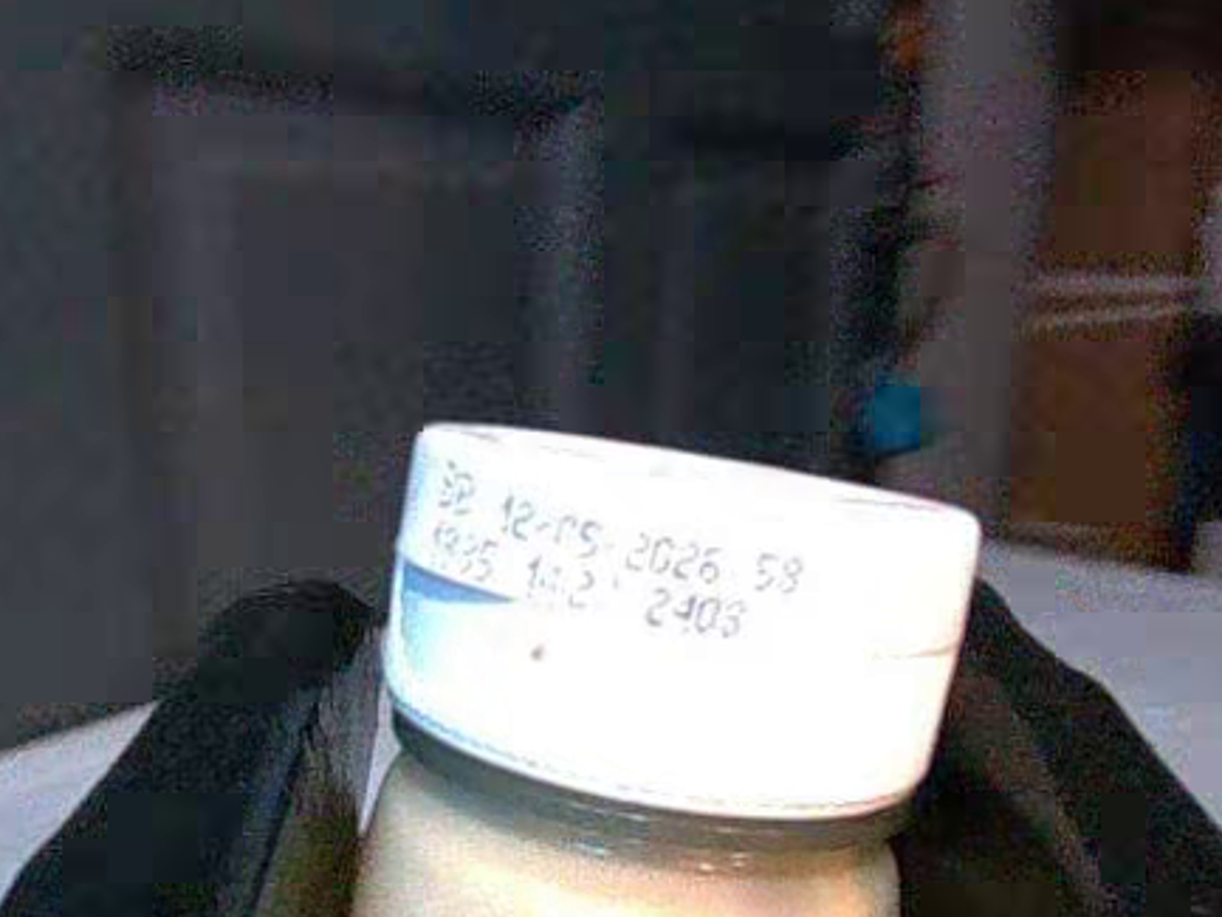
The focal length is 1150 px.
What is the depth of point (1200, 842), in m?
0.063
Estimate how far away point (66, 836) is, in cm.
6.4
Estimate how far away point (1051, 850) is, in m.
0.062
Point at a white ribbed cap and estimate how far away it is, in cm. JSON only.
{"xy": [642, 624], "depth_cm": 6.4}
